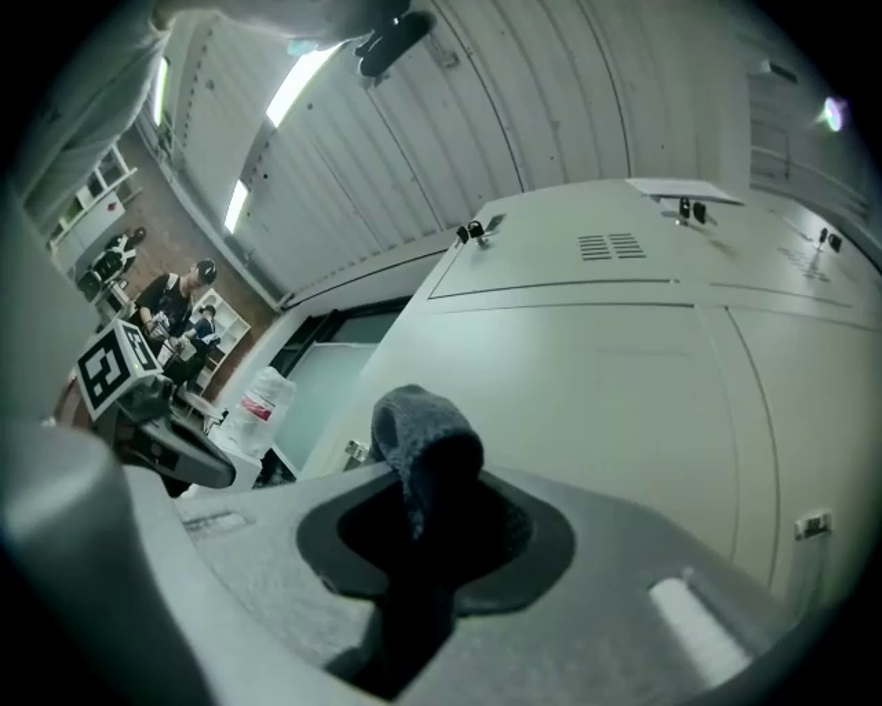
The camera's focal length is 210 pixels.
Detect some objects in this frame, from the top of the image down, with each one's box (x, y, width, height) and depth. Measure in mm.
1. white metal cabinet: [431, 181, 247, 117]; 196 mm
2. white plastic bag: [223, 367, 73, 91]; 851 mm

